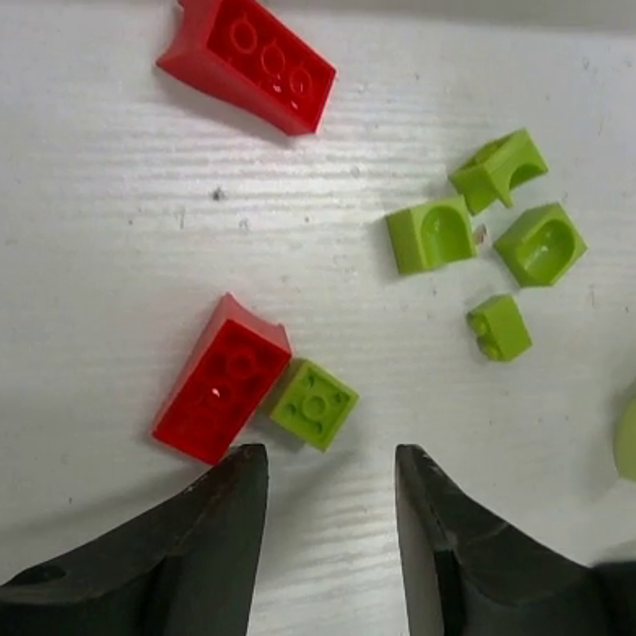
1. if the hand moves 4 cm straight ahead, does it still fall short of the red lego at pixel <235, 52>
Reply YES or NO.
YES.
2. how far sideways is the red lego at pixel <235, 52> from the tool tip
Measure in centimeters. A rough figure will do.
2 cm to the left.
